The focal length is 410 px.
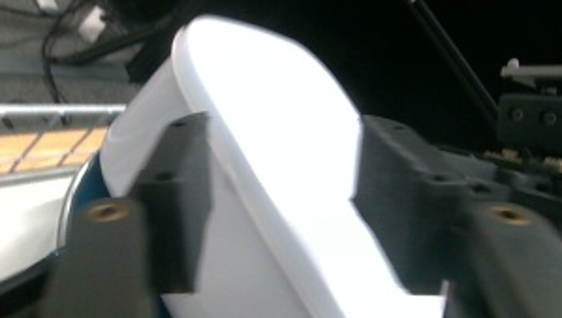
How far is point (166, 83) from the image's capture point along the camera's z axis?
0.525ft

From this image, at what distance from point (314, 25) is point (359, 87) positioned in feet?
0.894

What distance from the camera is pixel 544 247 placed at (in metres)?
0.066

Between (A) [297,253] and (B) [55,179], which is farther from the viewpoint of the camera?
(B) [55,179]

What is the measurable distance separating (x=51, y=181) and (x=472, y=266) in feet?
0.675

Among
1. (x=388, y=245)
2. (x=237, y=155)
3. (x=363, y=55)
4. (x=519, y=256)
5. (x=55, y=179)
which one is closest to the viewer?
(x=519, y=256)

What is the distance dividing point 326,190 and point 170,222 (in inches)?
4.19

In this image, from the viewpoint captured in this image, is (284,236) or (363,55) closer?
(284,236)

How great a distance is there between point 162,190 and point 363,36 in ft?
4.532

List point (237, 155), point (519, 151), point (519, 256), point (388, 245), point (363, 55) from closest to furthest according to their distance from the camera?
1. point (519, 256)
2. point (388, 245)
3. point (237, 155)
4. point (519, 151)
5. point (363, 55)

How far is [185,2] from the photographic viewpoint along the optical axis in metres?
1.482

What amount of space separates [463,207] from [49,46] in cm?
182.1

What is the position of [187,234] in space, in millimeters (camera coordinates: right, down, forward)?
(-20, 16, 86)

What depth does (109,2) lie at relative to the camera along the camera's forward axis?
1.779 m

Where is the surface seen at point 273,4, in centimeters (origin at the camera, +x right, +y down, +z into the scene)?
(-2.9, -55.2, 145.4)

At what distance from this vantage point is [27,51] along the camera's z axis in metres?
1.474

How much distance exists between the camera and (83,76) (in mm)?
1610

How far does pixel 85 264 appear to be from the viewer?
0.061m

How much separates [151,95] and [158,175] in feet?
0.289

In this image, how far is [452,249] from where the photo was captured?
82 mm

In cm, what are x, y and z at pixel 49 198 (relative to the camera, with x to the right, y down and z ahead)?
(-11.9, 2.0, 20.1)

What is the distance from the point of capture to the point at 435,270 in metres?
0.088
